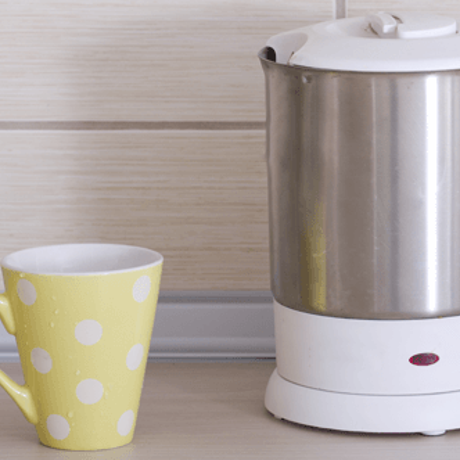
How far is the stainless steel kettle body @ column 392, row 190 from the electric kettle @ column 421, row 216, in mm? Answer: I'd say 22 millimeters.
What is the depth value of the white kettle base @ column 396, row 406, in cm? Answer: Close to 80.3 centimeters.
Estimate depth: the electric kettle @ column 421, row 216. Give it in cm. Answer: Its depth is about 78.1 centimeters.
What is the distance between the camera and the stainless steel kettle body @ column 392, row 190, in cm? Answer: About 77.8 centimeters from the camera.
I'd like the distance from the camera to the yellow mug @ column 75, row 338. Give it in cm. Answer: About 77.9 centimeters.
